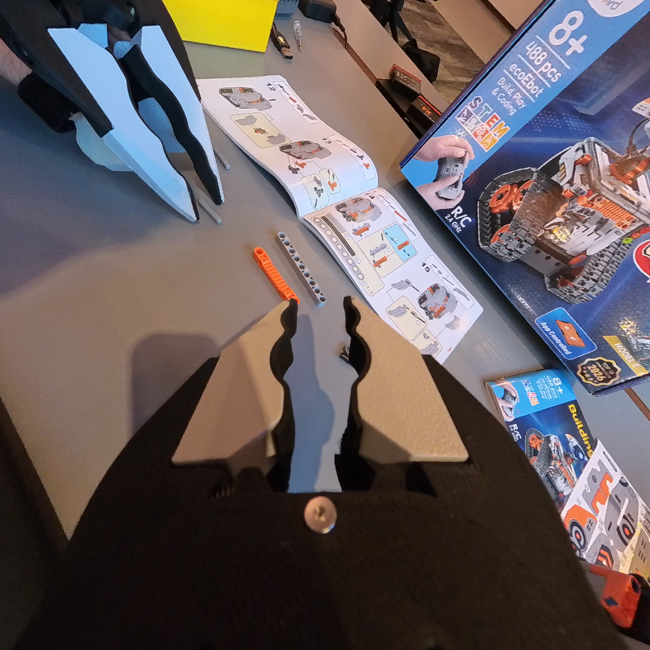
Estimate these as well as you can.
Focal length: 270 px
<question>Depth of the yellow bin near (225, 24) from the viewer? [inches]</question>
<answer>about 11.5 inches</answer>
<question>Camera distance of the orange toothed bar near (275, 275)? [inches]</question>
<answer>about 8.3 inches</answer>
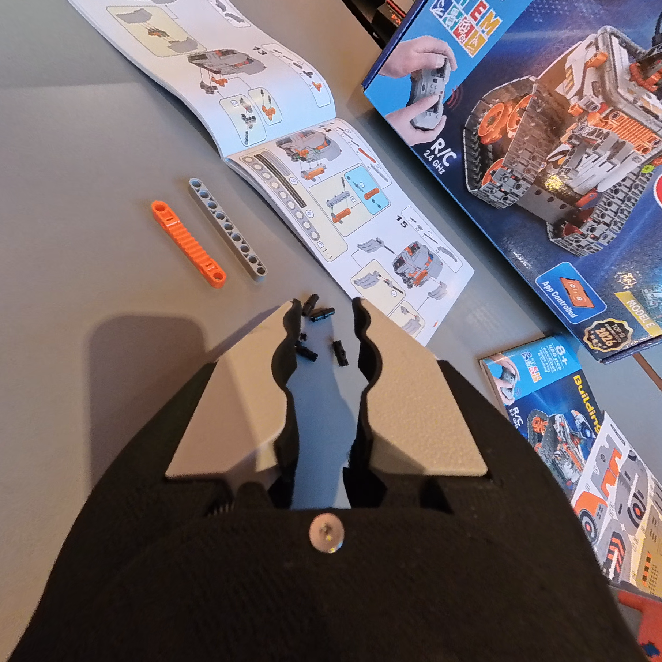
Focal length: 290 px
<question>Depth of the smaller leaflet near (550, 414) from the viewer? [inches]</question>
<answer>about 9.4 inches</answer>
<question>Camera distance of the blue toy box near (550, 129)? [inches]</question>
<answer>about 8.3 inches</answer>
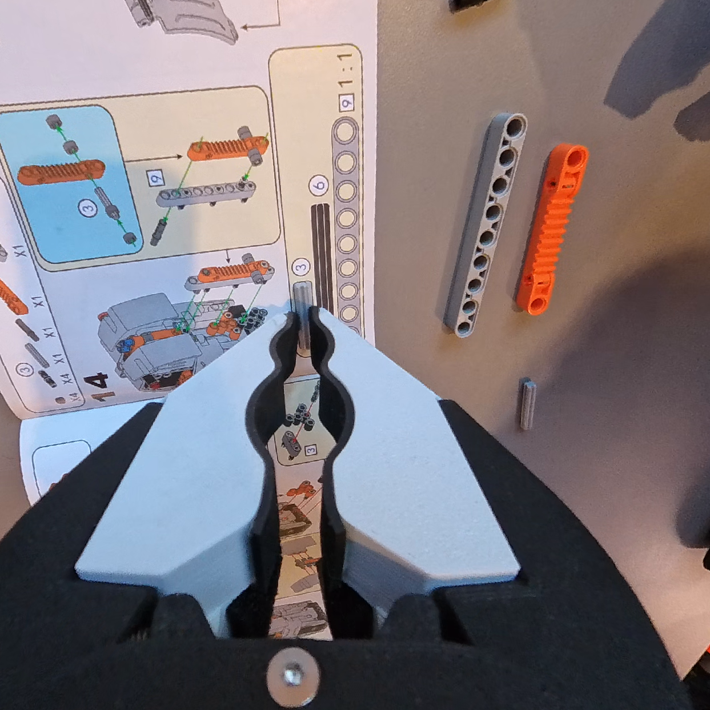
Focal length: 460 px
<question>Depth of the short grey axle near (528, 404) from the viewer? [inches]</question>
<answer>about 7.9 inches</answer>
<question>Camera distance of the open instruction booklet near (115, 46)? [inches]</question>
<answer>about 4.2 inches</answer>
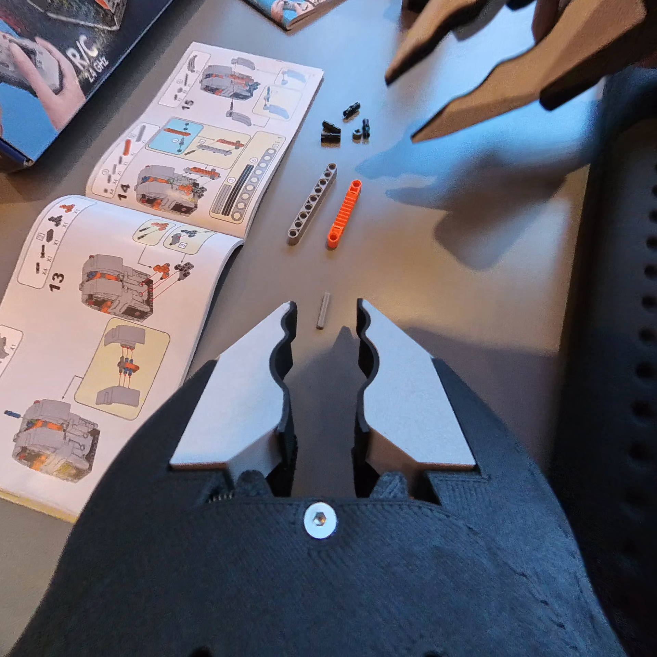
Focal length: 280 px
<question>Depth of the orange toothed bar near (344, 213) from the viewer? [inches]</question>
<answer>about 7.7 inches</answer>
<question>Camera distance of the open instruction booklet near (149, 227)? [inches]</question>
<answer>about 7.0 inches</answer>
